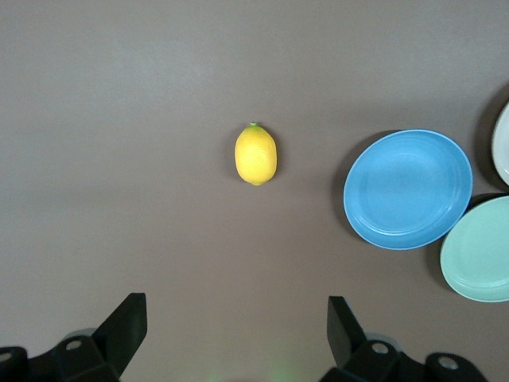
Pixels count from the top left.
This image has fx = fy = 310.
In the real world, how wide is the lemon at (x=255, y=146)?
6.1 cm
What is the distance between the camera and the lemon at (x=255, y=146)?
44.3 cm
